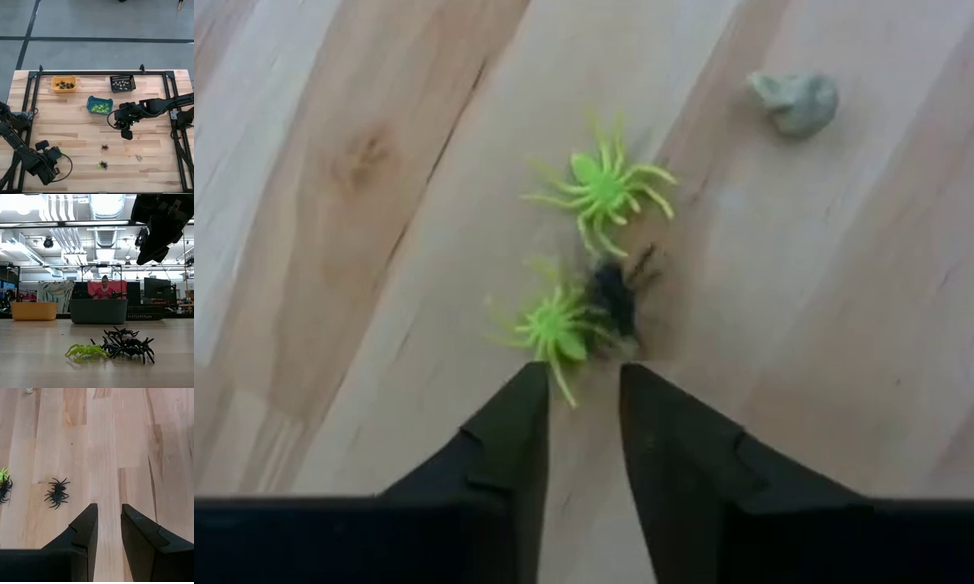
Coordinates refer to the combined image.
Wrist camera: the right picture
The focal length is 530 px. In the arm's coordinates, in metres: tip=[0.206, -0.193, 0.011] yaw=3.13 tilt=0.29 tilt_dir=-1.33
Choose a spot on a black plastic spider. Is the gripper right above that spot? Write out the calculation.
Black plastic spider: pixel (618, 300)
Where the gripper would land: (585, 367)
Gap right in the picture ≈ 0.007 m
Gap up in the picture ≈ 0.016 m
Picture right, in the arm's axes = (cos(yaw), sin(yaw)) = (cos(3.13), sin(3.13)) = (-1.000, 0.012)
Picture up, in the arm's axes = (-sin(yaw), cos(yaw)) = (-0.012, -1.000)
Move = gap right × picture right + gap up × picture up = 0.007 × (-1.000, 0.012) + 0.016 × (-0.012, -1.000) = (-0.007, -0.016) m
Target = tip + move = (0.206, -0.193) + (-0.007, -0.016) = (0.199, -0.209) m
Distance to move = √((-0.007)² + (-0.016)²) = 0.017 m
Lined up (within 0.02 m)? 0.017 < 0.02, so yes
